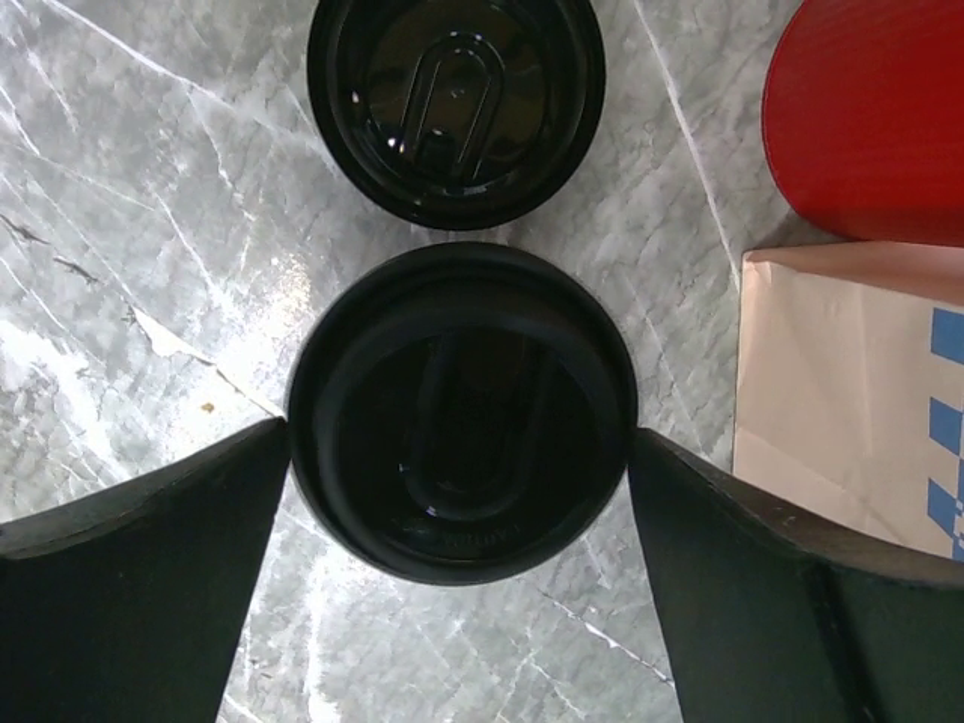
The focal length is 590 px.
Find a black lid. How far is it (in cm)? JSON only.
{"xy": [457, 106], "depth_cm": 19.2}
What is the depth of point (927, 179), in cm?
16.5
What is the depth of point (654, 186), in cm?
22.7
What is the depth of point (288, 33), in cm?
19.8
